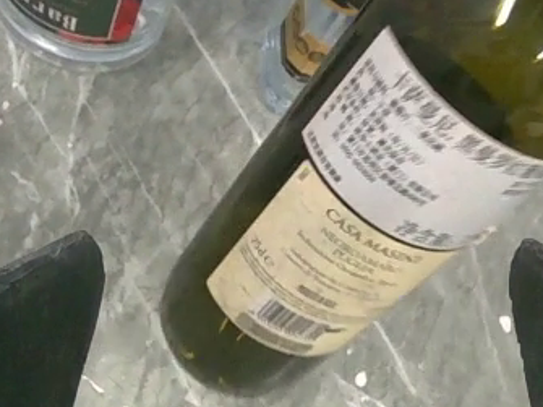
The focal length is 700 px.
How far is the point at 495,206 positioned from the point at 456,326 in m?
0.233

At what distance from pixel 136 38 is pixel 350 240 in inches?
8.33

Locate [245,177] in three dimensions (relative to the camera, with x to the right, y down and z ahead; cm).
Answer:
(-0.8, -0.9, 24.4)

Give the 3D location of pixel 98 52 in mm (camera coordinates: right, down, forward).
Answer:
(-89, -78, 368)

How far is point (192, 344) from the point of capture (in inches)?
11.27

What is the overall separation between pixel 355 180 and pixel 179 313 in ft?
0.406

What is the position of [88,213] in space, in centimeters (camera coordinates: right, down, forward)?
(-9.0, 0.4, 35.7)

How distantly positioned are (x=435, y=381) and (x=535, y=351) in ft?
0.882

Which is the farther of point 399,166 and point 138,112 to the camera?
point 138,112

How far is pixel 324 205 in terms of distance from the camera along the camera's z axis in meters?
0.205

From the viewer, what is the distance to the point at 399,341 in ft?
1.273

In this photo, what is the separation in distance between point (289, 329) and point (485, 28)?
0.426ft

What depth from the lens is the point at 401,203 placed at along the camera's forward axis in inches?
7.48

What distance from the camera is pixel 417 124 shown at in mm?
174

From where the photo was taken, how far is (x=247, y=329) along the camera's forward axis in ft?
0.841

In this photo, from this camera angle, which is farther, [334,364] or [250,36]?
[250,36]

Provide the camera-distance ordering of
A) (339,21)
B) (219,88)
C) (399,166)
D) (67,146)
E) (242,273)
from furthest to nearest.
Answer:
1. (219,88)
2. (67,146)
3. (339,21)
4. (242,273)
5. (399,166)

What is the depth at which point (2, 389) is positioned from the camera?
0.108 m

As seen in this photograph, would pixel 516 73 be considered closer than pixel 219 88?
Yes

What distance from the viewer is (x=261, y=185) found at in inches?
9.05

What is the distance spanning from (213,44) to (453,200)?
273 millimetres

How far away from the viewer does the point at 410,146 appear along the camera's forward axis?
17.8 centimetres

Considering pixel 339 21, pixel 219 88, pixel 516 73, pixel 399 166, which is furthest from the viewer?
pixel 219 88
